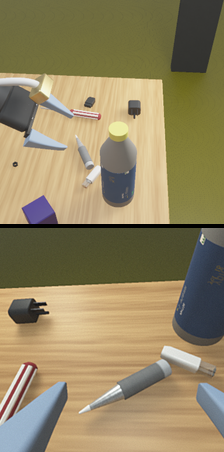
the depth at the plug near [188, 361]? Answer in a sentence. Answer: The range from the camera to the plug near [188, 361] is 0.162 m.
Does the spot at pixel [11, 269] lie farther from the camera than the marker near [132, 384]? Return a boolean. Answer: True
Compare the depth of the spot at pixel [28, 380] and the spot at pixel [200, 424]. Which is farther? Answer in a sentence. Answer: When the spot at pixel [28, 380] and the spot at pixel [200, 424] are compared by camera distance, the farther is the spot at pixel [28, 380].
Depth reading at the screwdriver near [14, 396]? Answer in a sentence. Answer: Looking through the camera, the screwdriver near [14, 396] is about 0.155 m away.
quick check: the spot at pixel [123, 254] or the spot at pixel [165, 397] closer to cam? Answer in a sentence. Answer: The nearer to the camera, of the spot at pixel [123, 254] and the spot at pixel [165, 397], is the spot at pixel [165, 397].
